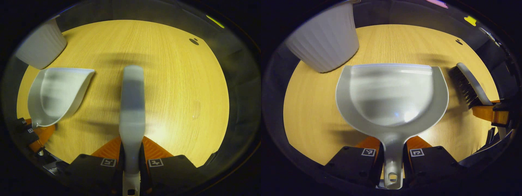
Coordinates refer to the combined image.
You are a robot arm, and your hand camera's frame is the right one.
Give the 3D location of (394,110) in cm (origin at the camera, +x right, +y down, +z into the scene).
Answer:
(0.5, 2.4, 14.4)

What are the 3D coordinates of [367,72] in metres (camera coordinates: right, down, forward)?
(-0.045, -0.054, 0.151)

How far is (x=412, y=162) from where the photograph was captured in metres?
0.05

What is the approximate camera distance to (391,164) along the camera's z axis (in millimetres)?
82

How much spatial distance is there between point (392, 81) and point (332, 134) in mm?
173

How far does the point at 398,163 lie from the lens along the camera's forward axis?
82 millimetres

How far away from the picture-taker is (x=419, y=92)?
151 mm

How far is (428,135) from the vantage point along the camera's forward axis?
0.14 m

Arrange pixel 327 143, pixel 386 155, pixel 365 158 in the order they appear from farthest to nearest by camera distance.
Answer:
pixel 327 143
pixel 386 155
pixel 365 158

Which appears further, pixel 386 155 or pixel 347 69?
pixel 347 69

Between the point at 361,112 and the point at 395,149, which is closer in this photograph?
the point at 395,149

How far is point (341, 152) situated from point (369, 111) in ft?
0.30

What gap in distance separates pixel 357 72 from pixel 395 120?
0.12 metres

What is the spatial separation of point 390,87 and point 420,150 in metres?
0.12

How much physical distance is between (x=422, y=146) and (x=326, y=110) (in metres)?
0.19

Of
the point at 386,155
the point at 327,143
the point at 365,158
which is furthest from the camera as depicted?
the point at 327,143

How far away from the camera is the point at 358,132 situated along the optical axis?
13.8cm

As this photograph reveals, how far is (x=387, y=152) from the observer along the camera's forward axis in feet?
0.30

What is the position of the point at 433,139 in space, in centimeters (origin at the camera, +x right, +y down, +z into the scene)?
(8.0, 9.1, 13.7)

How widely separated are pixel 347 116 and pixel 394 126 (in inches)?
2.95

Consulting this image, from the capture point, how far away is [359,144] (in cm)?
9.0

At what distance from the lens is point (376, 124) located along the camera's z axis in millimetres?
134

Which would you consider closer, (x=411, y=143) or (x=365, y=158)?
(x=365, y=158)
